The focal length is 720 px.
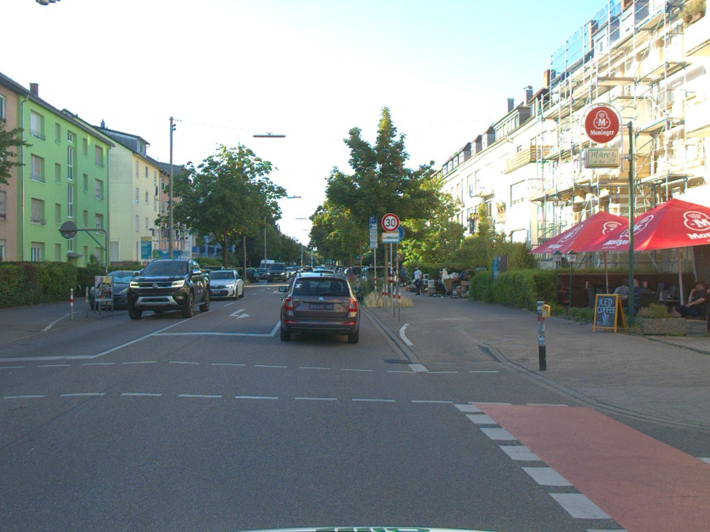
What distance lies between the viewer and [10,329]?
60.6 ft

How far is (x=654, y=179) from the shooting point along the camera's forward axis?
28383mm

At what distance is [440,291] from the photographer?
3701 cm

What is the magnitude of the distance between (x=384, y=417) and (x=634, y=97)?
29.6m

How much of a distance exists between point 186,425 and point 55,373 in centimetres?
428

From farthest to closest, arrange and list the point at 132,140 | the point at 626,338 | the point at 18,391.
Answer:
the point at 132,140 → the point at 626,338 → the point at 18,391

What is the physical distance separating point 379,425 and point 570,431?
1.86m

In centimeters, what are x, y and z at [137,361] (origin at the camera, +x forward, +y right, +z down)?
(1149, -351, 147)

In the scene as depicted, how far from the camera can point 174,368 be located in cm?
1075

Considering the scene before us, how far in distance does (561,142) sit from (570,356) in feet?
88.0

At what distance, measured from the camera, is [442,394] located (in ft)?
30.3

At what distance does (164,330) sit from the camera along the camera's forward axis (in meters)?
17.5

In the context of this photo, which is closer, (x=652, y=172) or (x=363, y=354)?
(x=363, y=354)

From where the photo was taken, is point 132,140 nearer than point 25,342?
No

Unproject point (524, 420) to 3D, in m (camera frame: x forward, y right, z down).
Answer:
(7.53, 1.77, 1.54)

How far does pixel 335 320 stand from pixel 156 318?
9.09m

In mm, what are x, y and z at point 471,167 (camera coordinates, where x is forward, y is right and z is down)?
(67111, 10819, -8730)

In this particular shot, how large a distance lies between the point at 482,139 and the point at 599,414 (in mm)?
59101

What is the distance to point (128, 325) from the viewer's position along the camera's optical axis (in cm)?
1945

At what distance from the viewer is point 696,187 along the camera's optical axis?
1001 inches

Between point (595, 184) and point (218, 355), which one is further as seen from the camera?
point (595, 184)

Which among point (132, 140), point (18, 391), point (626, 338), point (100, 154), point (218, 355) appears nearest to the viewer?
point (18, 391)

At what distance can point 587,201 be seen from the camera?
113 ft
